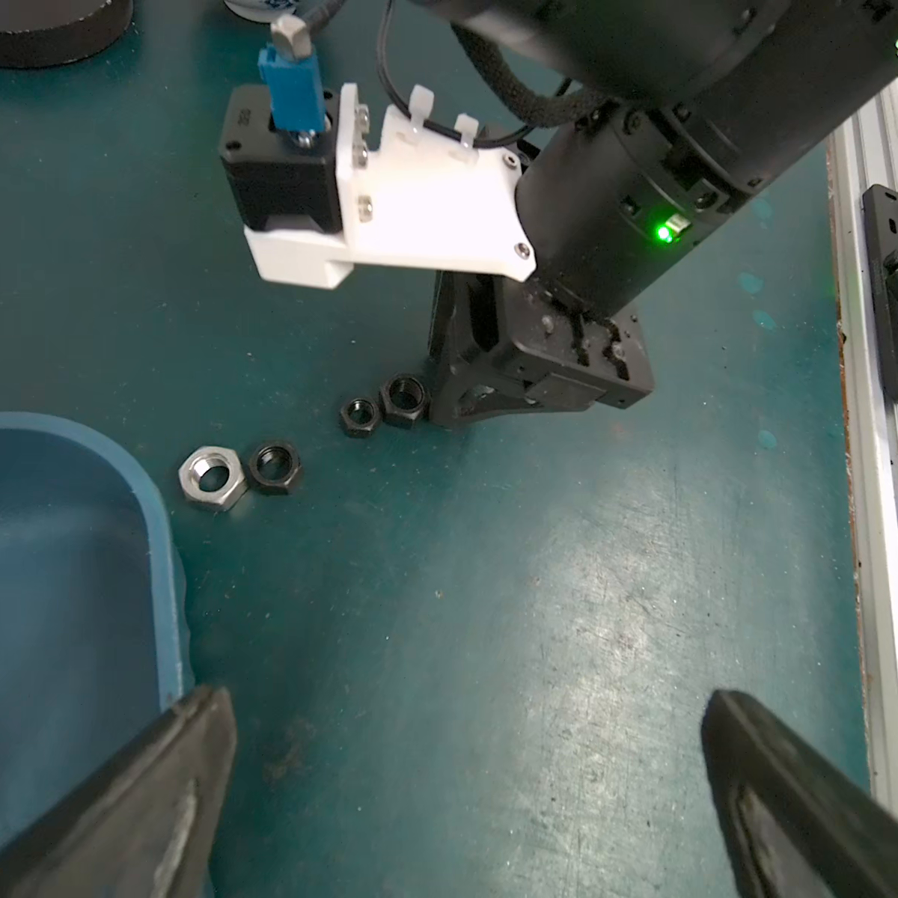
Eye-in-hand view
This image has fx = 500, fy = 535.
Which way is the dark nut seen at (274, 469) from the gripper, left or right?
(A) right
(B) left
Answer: B
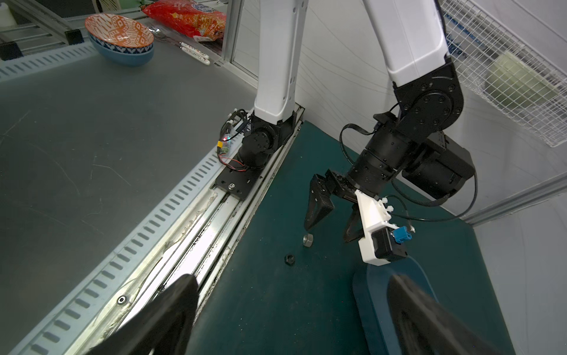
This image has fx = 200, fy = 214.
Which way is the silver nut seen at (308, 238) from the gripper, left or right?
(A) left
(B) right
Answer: B
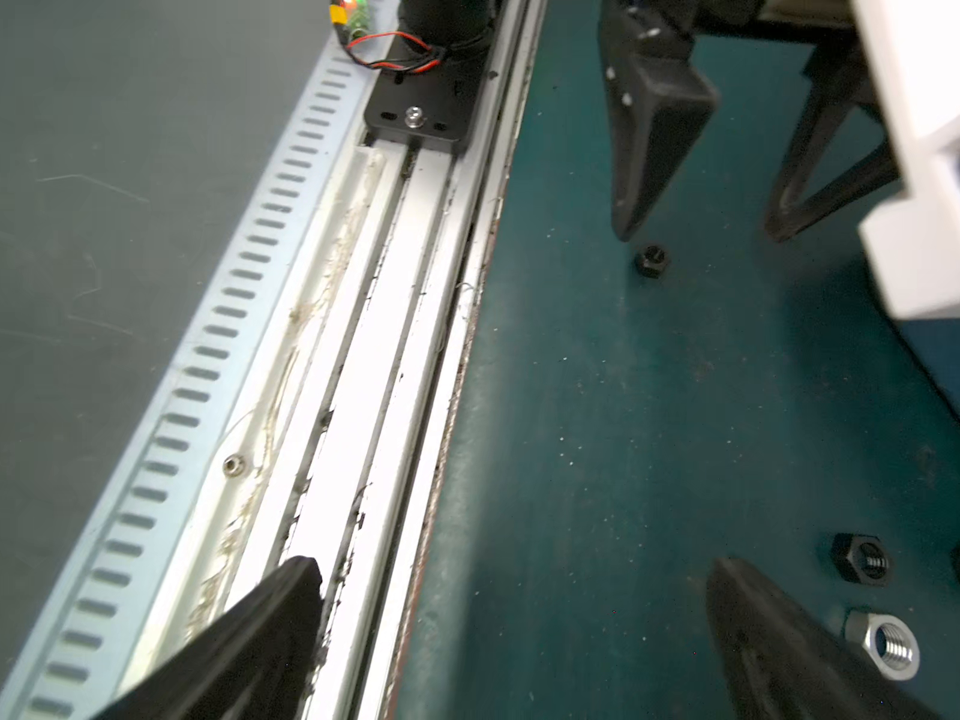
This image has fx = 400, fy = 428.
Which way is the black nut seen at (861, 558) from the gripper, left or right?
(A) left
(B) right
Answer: B
